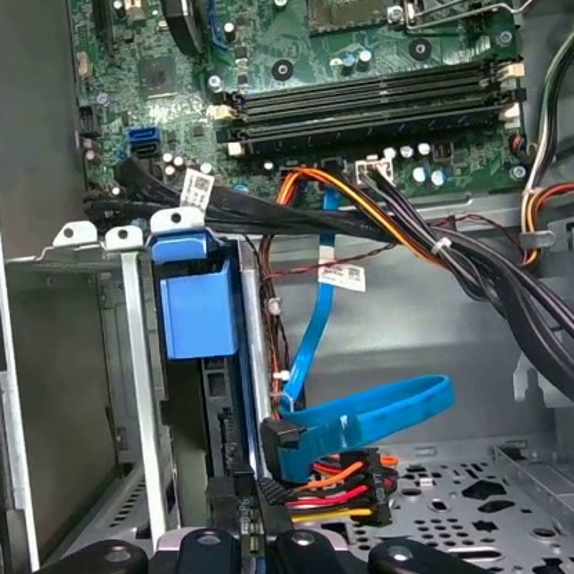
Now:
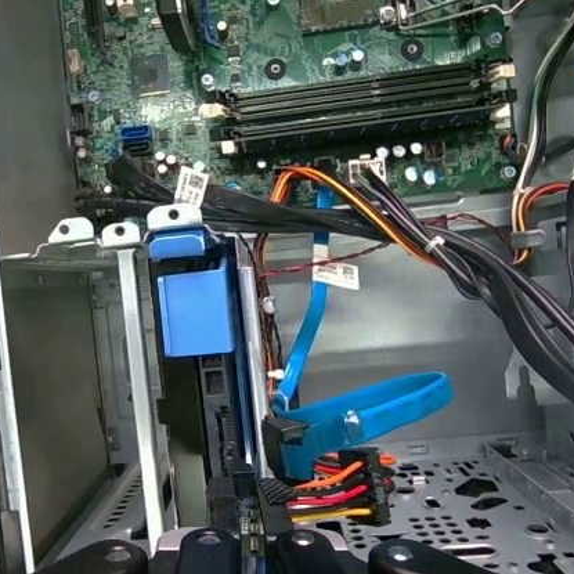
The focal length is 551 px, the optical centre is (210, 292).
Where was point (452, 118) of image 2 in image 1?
[461, 118]
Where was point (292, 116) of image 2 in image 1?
[299, 117]
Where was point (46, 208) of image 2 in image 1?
[54, 209]
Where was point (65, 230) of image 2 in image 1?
[70, 233]
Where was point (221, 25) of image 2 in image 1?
[229, 27]
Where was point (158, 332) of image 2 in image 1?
[161, 334]
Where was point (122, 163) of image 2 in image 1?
[129, 166]
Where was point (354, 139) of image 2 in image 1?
[361, 139]
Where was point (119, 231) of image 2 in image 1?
[122, 234]
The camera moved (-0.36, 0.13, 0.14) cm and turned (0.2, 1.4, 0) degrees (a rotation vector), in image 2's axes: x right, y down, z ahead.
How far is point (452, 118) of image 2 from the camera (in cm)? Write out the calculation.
Match in image 1: (461, 118)
Lens distortion: small
Corrected for the turn = (461, 118) rotated by (-0.2, -1.4, 0) degrees = (445, 122)
Shift in x = 445 − 452 = -7 px, too small to triangulate
Estimated depth ≈ 28.5 cm
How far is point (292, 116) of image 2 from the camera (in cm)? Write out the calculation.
Match in image 1: (299, 117)
Lens distortion: small
Corrected for the turn = (299, 117) rotated by (-0.2, -1.4, 0) degrees = (285, 120)
Shift in x = 285 − 292 = -7 px, too small to triangulate
Estimated depth ≈ 30.1 cm
